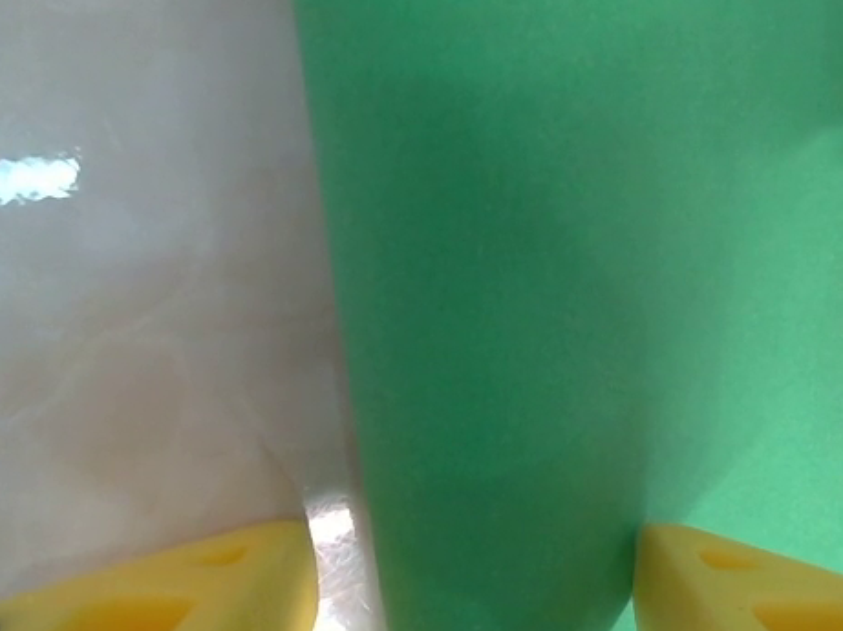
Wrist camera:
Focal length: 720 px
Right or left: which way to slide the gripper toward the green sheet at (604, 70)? right
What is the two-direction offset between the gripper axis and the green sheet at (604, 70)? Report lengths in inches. right: 0.6, then up: 2.3
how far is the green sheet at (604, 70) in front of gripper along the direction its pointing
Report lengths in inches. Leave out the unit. 0.8
